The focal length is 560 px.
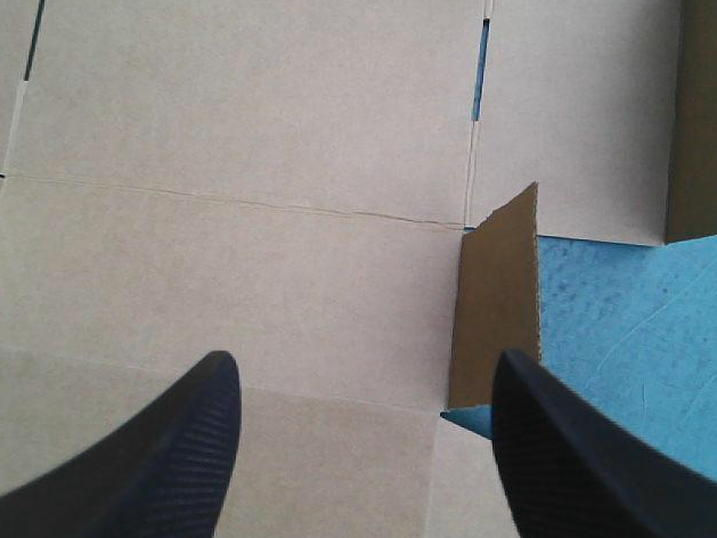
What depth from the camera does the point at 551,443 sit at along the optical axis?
0.091 metres

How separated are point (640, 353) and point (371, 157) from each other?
17.9 centimetres

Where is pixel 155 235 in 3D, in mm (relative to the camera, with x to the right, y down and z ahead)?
(-118, -20, 329)

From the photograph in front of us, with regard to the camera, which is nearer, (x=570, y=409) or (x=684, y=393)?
(x=570, y=409)

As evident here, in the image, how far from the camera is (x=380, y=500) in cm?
30.6

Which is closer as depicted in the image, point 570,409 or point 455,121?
point 570,409

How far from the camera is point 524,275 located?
218 mm

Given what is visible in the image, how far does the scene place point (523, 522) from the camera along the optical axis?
0.106 meters

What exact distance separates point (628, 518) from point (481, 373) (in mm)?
191

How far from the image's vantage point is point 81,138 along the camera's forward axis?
337mm

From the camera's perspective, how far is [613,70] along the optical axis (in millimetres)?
315

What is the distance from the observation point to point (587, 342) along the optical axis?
1.004 ft

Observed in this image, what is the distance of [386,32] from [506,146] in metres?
0.098

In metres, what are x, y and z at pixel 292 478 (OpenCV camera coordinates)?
(-0.036, 0.112, 0.311)

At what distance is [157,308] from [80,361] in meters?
0.053

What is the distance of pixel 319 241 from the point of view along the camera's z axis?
0.321 meters

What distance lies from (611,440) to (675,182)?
0.856 ft

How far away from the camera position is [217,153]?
33.0 cm

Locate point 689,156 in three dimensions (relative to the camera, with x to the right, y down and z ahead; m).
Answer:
(0.169, -0.058, 0.290)

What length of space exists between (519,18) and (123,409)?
317mm
